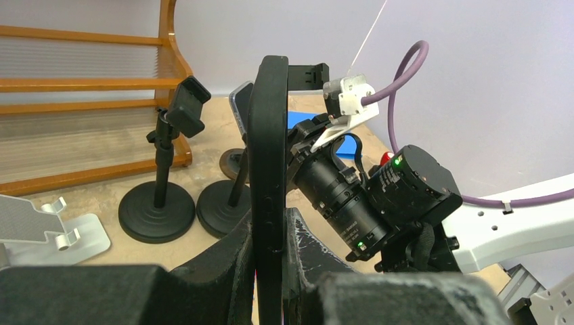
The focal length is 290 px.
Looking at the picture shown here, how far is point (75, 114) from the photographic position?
53.3 centimetres

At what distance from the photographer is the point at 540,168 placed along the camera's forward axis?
628 mm

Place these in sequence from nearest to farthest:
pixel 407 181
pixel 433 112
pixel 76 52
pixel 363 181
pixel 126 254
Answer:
pixel 407 181 → pixel 363 181 → pixel 126 254 → pixel 76 52 → pixel 433 112

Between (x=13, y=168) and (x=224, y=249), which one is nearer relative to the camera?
(x=224, y=249)

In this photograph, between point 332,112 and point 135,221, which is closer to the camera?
point 332,112

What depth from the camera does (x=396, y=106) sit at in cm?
88.1

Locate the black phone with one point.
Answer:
(243, 103)

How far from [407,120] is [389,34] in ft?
0.87

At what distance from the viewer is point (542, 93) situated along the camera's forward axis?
0.61 metres

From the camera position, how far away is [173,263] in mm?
419

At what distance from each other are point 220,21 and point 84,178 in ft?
1.34

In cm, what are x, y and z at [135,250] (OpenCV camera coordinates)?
(-22.2, 12.1, 41.1)

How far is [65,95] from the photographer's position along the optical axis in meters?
0.53

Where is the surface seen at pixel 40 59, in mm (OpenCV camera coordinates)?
(-357, -151, 410)

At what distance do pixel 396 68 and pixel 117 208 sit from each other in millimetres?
799

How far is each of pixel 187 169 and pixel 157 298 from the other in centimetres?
54.3

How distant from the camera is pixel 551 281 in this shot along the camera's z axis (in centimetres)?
65.1

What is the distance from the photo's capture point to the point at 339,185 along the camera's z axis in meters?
0.30
